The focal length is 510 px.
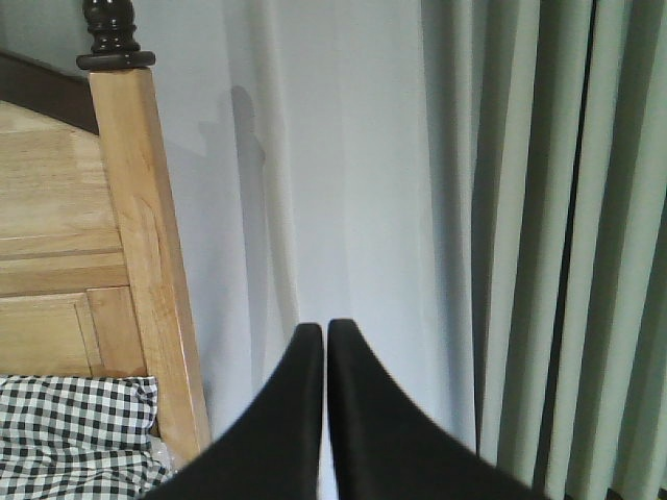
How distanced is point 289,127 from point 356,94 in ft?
0.397

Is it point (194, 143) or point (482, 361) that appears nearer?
point (194, 143)

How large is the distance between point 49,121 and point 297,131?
32.6cm

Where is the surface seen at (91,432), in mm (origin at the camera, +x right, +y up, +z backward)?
(-327, -289, -733)

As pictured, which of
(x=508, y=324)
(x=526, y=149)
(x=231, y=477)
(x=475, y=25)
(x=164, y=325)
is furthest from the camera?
(x=508, y=324)

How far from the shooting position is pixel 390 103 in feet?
2.551

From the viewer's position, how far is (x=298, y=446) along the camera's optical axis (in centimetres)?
7.1

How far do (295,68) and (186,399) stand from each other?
20.42 inches

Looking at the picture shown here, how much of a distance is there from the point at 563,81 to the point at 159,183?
0.647 metres

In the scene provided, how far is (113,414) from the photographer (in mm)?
747

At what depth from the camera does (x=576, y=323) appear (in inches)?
37.70

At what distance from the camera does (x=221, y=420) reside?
88.8cm

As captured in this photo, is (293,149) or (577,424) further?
(577,424)

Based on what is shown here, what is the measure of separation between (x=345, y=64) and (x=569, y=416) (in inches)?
31.66

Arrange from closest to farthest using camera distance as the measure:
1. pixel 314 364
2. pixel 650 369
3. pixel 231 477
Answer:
pixel 231 477
pixel 314 364
pixel 650 369

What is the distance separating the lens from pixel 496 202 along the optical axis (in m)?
0.893

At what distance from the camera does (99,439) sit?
0.732 metres

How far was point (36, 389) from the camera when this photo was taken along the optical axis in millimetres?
748

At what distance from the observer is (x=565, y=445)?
1051 millimetres

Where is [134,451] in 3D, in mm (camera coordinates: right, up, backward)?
(-266, -316, -735)

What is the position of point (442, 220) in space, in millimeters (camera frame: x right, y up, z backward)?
(208, 13, -904)

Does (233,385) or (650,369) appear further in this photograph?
(650,369)

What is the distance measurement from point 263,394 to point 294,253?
693 mm
